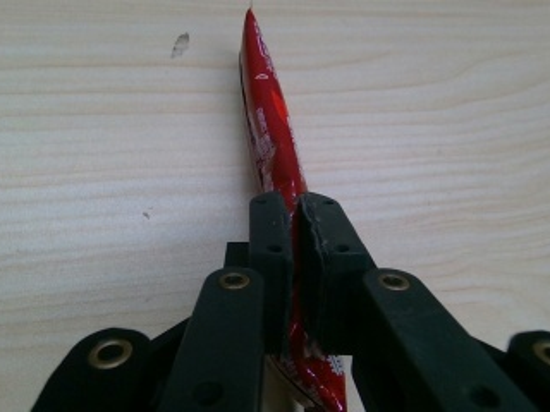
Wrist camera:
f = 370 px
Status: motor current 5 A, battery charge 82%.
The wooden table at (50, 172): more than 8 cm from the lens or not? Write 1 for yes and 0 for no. 1
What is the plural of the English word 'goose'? Geese
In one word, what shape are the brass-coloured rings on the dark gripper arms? Round
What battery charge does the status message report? 82%
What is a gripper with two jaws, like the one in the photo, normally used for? It is used to grasp and hold objects.
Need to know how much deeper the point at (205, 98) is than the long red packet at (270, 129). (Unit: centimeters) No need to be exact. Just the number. 3
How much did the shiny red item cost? Can't tell from the photo
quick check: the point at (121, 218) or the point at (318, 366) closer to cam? point at (318, 366)
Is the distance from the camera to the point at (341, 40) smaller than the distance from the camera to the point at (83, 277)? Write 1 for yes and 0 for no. 0
